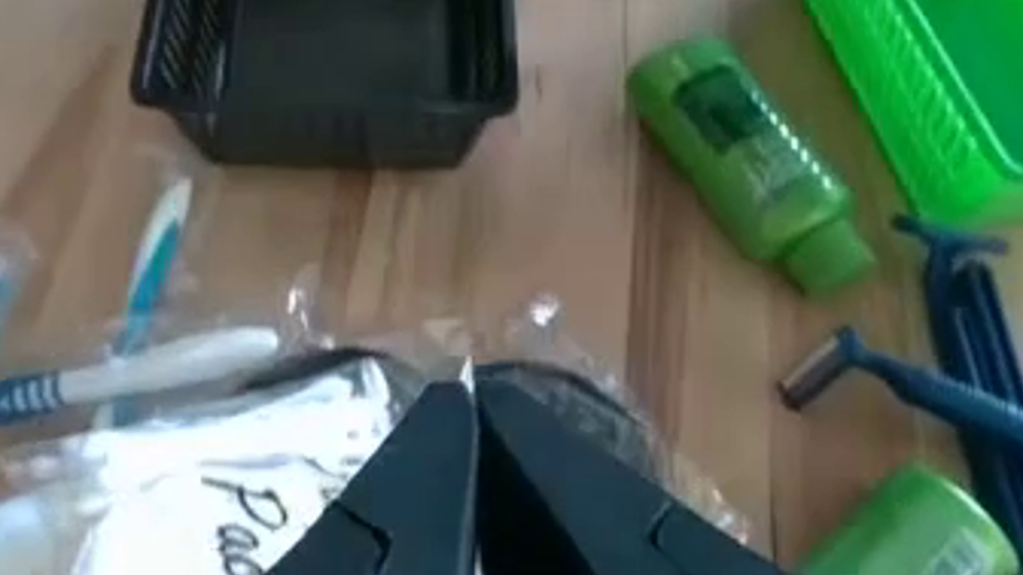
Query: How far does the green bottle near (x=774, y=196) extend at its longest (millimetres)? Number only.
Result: 94
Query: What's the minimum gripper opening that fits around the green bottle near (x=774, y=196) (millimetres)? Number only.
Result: 34
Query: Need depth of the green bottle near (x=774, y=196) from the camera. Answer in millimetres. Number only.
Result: 303
